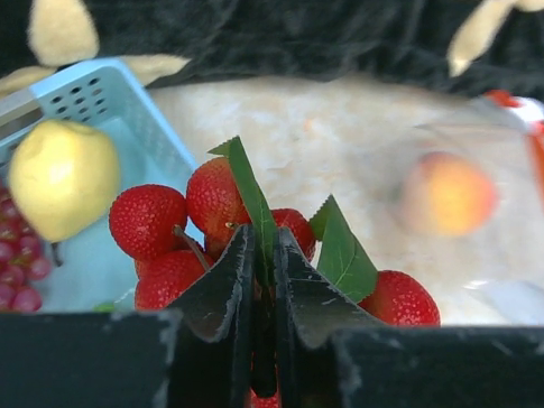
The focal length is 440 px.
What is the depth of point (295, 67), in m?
0.380
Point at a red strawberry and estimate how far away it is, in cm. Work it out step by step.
Location: (144, 214)
Edge pixels: (109, 222), (186, 222)
Apparent size = 186 − 109 = 77 px
True size ≈ 3.0 cm
Distance from the camera = focal length × true size / apparent size = 440 × 3.0 / 77 = 17.1 cm
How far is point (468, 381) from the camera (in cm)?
3.1
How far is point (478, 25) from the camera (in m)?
0.374
